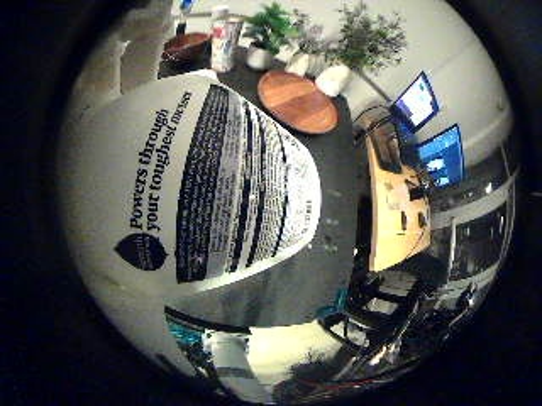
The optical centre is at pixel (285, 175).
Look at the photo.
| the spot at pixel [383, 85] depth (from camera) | 46.8 cm |
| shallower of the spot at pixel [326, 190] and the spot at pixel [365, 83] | The spot at pixel [326, 190] |
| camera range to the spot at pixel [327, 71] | 36.1 cm |
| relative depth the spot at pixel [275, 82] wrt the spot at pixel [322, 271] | 8.5 cm |
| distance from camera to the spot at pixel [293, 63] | 34.7 cm |
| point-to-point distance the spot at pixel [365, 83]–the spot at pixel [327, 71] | 30.8 cm |
